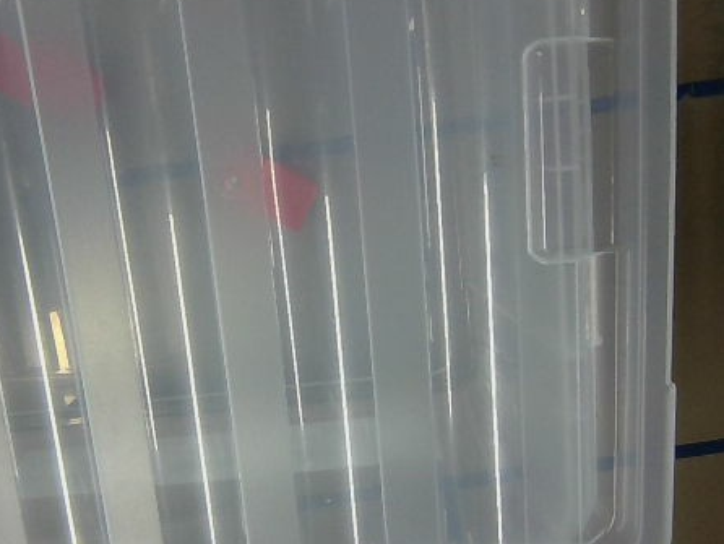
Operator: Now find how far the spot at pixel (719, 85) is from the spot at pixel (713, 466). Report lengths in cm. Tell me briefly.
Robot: Roughly 25.5 cm.
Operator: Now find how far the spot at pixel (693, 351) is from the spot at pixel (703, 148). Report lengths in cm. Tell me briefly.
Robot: Roughly 13.3 cm.
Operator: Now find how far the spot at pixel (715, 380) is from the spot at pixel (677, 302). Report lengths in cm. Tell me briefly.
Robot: Roughly 6.2 cm.
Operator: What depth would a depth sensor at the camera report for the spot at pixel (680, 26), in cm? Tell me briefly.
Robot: Maybe 45.9 cm.
